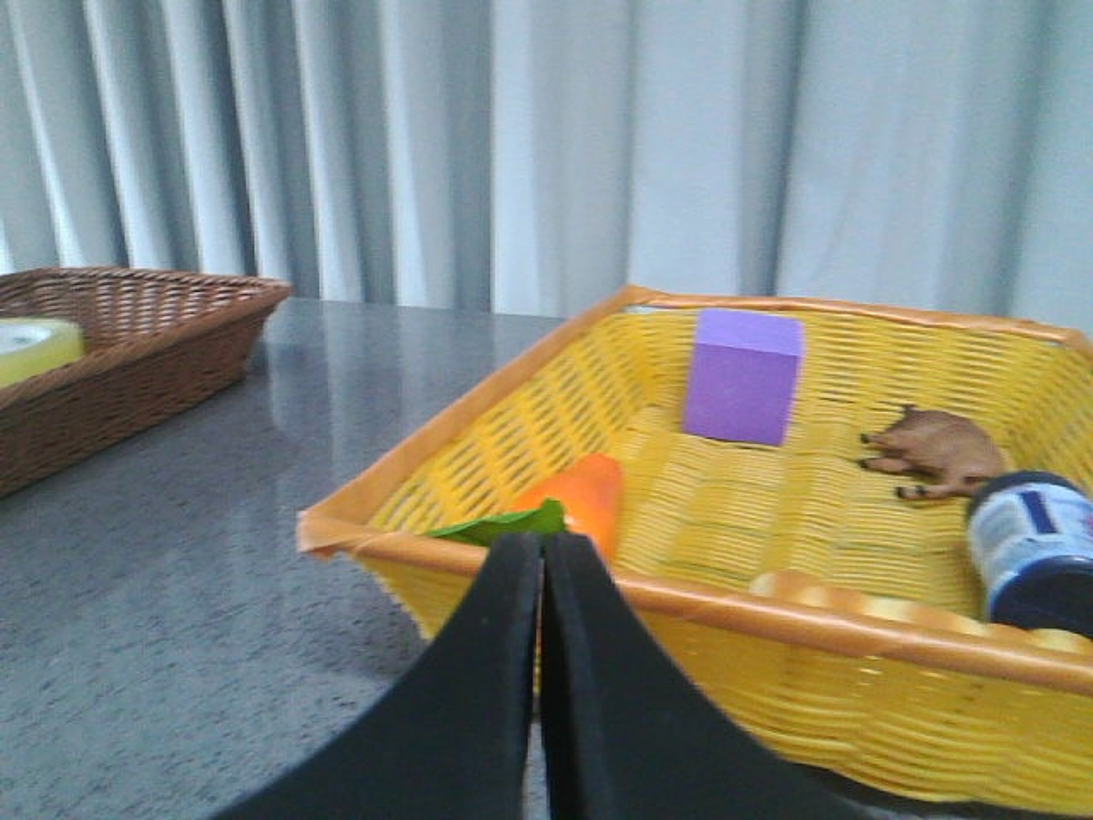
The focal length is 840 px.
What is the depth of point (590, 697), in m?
0.074
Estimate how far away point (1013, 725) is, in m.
0.215
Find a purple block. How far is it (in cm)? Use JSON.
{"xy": [745, 359], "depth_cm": 47.0}
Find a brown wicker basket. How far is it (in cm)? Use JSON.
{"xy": [168, 333], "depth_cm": 51.2}
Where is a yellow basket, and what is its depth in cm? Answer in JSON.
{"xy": [928, 708], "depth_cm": 21.9}
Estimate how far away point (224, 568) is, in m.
0.385
